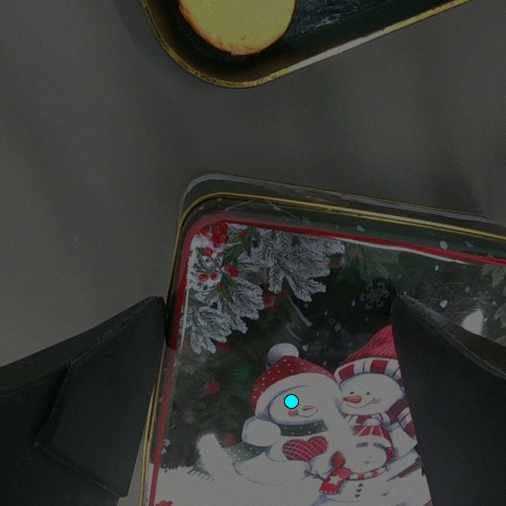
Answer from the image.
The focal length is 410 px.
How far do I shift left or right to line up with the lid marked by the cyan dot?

Right: 0.6 cm.

